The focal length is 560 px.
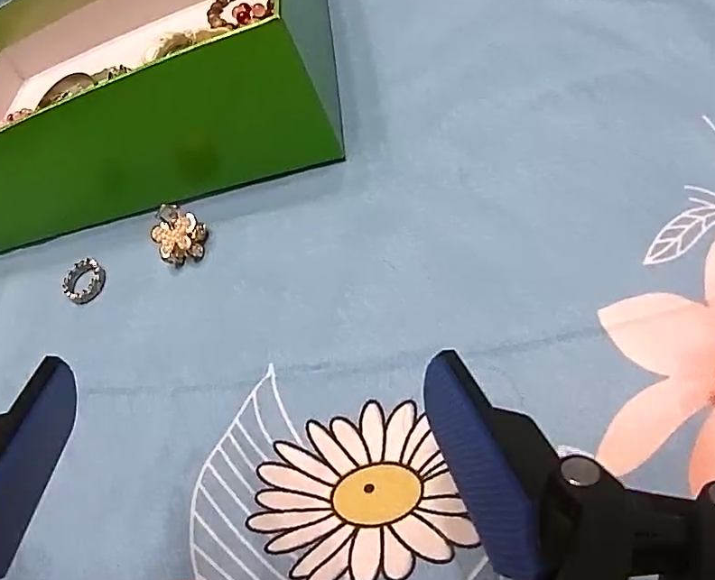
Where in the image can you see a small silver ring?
(84, 281)

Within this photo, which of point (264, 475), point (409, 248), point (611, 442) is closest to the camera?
point (611, 442)

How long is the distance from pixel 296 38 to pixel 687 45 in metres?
0.184

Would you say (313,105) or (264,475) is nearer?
(264,475)

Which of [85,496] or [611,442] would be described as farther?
[85,496]

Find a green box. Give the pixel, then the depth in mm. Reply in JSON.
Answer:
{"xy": [127, 162], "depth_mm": 219}

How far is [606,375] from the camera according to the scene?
0.513 ft

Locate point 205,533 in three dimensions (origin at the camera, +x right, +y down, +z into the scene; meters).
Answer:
(-0.045, 0.080, 0.163)

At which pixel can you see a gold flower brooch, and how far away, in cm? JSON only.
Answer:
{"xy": [179, 236], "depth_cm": 21.8}

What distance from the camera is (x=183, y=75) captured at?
185 mm

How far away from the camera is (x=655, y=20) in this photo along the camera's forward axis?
8.78 inches

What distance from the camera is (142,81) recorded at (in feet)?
0.603

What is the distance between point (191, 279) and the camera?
0.220 meters

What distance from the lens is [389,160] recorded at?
0.224 metres

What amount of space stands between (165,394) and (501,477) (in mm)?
143

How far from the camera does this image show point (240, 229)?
0.227m

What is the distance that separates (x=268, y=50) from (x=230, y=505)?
155 millimetres

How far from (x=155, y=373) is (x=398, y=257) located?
10.0cm

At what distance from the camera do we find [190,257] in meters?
0.227

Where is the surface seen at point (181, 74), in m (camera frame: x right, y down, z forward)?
(-0.063, -0.078, 0.184)
